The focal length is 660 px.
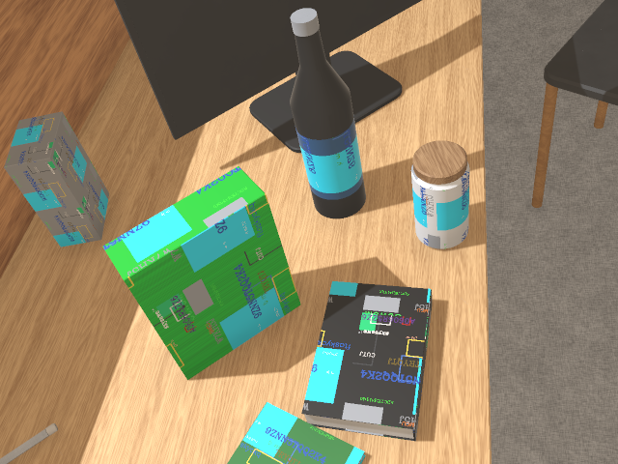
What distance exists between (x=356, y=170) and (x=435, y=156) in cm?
13.0

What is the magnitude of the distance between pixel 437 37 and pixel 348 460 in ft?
2.537

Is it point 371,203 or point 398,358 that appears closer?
point 398,358

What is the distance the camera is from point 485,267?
843 millimetres

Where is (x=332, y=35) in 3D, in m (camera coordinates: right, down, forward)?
(0.037, -0.306, 1.034)

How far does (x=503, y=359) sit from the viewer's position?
1619 mm

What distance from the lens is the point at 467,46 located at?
1140 mm

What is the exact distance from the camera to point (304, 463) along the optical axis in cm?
70.6

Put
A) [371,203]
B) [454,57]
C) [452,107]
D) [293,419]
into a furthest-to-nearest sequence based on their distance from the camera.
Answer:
[454,57] > [452,107] > [371,203] > [293,419]

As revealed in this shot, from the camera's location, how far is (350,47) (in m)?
1.198

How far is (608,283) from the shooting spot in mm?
1705

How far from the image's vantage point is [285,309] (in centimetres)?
83.8

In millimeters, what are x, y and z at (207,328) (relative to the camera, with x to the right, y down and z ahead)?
(-119, 112, 770)

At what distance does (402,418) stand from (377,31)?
0.764 metres

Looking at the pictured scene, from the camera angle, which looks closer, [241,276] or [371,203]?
[241,276]

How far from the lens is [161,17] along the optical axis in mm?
852

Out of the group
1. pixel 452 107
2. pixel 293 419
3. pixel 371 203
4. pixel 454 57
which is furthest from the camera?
pixel 454 57

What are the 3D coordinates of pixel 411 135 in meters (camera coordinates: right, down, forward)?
(0.158, -0.147, 1.022)

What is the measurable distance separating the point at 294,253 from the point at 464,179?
0.835ft

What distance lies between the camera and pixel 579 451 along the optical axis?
145.0 centimetres

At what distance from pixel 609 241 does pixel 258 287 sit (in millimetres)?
1324

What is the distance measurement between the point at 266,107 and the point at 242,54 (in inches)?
6.44

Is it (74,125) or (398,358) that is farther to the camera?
(74,125)
